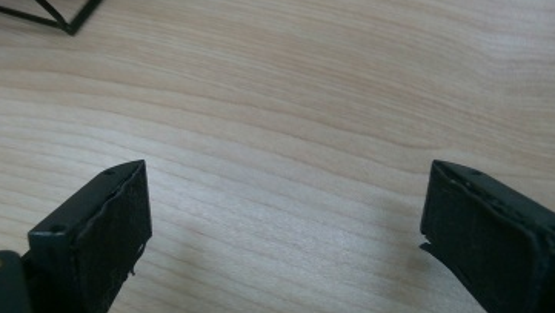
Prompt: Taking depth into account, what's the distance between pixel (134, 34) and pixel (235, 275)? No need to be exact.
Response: 119 mm.

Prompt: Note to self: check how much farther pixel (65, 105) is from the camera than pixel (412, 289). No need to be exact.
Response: 31 mm.

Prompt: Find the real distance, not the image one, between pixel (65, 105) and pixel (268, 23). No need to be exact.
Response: 95 mm.

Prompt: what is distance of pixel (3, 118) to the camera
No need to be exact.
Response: 132 mm.

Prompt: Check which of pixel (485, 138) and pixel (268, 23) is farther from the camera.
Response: Pixel (268, 23).

